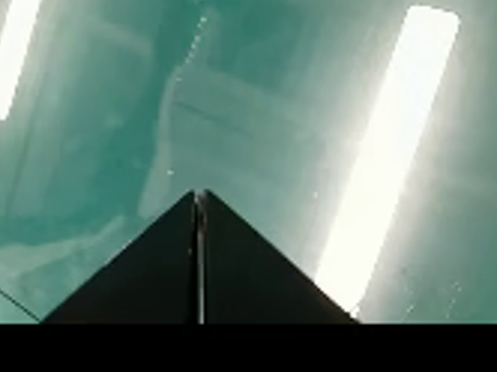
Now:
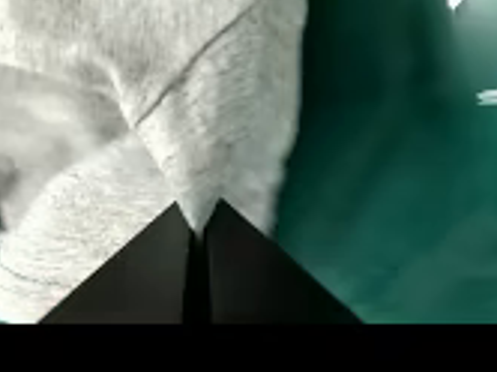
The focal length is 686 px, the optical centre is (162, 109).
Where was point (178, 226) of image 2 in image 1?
on the gripper
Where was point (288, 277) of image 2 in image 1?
on the gripper
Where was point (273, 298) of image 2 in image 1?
on the gripper
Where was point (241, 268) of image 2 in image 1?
on the gripper
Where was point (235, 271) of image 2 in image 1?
on the gripper
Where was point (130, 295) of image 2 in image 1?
on the gripper
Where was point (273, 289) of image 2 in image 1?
on the gripper
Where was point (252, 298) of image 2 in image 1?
on the gripper
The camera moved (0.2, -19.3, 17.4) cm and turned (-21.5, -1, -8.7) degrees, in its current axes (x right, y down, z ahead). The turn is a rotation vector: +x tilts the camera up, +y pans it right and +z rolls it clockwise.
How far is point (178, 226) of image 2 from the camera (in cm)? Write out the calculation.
Match in image 1: it moves with the camera, so can't triangulate
Estimated depth ~ 14.2 cm
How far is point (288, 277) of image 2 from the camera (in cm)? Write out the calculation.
Match in image 1: it moves with the camera, so can't triangulate
Estimated depth ~ 11.8 cm
